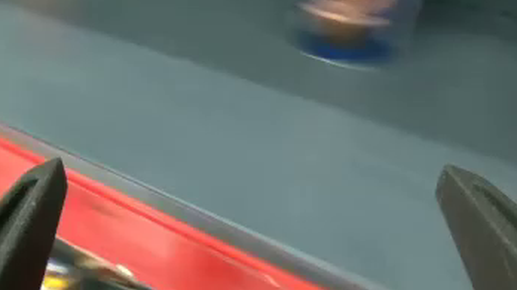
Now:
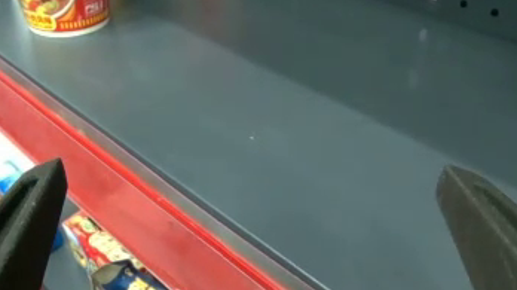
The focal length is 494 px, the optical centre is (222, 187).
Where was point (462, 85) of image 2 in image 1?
[245, 23]
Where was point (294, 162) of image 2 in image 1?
[98, 94]
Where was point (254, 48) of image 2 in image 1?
[71, 13]
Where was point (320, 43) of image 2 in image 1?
[130, 4]
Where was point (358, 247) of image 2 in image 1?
[145, 147]
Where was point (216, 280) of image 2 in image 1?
hidden
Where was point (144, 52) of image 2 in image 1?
out of view
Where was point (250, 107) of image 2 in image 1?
[63, 58]
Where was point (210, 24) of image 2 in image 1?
out of view
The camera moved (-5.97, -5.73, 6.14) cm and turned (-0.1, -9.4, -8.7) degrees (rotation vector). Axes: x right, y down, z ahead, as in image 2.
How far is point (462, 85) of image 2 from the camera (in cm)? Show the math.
Match in image 1: (245, 23)
Lens distortion: small
Without the rotation = (245, 23) rotated by (0.1, 9.4, 8.7) degrees = (353, 30)
Disparity in x = 353 - 462 = -109 px
Pixels from centre = 353 - 222 = 131 px
Depth = (focal length × move right - pixels from centre × move ahead) / disparity = (494 × (-5.97) - 131 × 6.14) / (-109) = (-2949.18 - 804.34) / (-109) = -3753.52 / (-109) = 34.4 cm
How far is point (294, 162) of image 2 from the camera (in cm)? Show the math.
Match in image 1: (98, 94)
Lens distortion: small
Without the rotation = (98, 94) rotated by (0.1, 9.4, 8.7) degrees = (196, 84)
Disparity in x = 196 - 294 = -98 px
Pixels from centre = 196 - 222 = -26 px
Depth = (focal length × move right - pixels from centre × move ahead) / disparity = (494 × (-5.97) - (-26) × 6.14) / (-98) = (-2949.18 - (-159.64)) / (-98) = -2789.54 / (-98) = 28.5 cm
